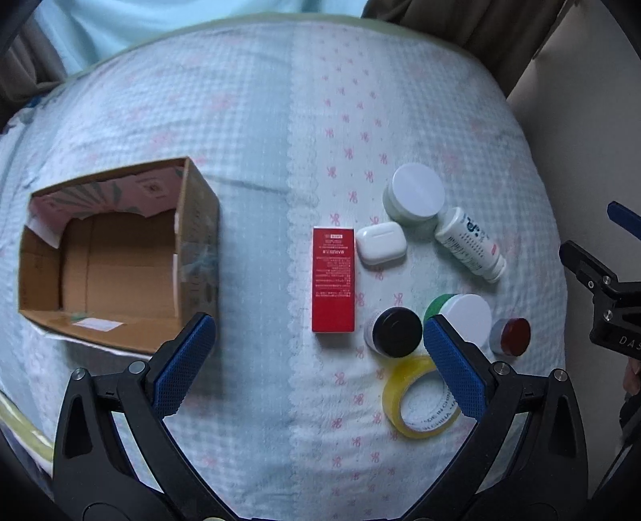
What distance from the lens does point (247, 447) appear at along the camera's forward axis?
0.212 meters

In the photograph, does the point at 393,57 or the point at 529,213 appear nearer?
the point at 529,213

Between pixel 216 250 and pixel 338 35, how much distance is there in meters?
0.471

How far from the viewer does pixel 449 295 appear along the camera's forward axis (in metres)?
0.264

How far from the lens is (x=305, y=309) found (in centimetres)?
26.3

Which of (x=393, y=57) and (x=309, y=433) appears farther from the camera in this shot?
(x=393, y=57)

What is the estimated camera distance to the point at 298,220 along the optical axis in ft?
0.931

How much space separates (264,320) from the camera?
0.257 meters

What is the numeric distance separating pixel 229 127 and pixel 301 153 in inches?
4.54

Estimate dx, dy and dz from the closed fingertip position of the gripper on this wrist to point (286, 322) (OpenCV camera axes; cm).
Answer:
(-3.8, 4.9, 12.8)

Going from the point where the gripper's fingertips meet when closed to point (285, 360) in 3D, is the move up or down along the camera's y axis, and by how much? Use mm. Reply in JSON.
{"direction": "down", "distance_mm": 91}

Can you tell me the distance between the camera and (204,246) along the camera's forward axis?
22.2cm

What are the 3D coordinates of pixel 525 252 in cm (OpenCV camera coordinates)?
(32.8, 1.2, 29.4)

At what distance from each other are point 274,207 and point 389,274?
0.514 feet

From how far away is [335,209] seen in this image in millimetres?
289

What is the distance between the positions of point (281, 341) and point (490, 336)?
27.9 cm

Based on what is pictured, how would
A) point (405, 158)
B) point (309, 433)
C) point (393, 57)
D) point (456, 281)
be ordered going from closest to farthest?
1. point (309, 433)
2. point (456, 281)
3. point (405, 158)
4. point (393, 57)

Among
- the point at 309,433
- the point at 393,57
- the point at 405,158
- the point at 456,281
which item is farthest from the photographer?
the point at 393,57

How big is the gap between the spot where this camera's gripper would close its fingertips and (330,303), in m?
0.098

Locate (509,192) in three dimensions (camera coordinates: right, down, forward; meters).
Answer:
(0.315, -0.088, 0.317)

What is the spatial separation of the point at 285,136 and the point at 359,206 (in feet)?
0.446

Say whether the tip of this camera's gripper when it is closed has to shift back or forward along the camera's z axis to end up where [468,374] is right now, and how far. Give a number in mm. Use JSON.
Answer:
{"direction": "back", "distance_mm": 61}

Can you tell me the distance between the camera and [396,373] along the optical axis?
9.68 inches

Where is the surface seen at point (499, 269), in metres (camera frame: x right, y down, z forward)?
(0.224, 0.030, 0.251)

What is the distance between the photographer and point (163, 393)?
61 millimetres

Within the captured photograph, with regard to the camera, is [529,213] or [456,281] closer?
[456,281]

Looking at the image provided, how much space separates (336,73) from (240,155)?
0.220m
